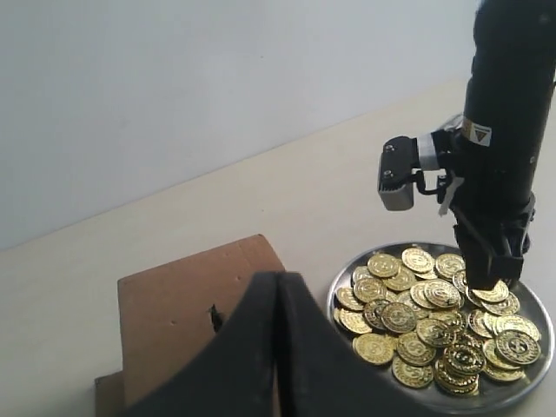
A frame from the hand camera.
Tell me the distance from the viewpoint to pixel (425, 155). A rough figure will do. 36 centimetres.
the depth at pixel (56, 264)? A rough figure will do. 57 centimetres.
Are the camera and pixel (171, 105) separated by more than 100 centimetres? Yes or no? No.
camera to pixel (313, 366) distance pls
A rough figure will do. 7 centimetres.
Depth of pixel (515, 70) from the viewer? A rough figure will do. 28 centimetres.
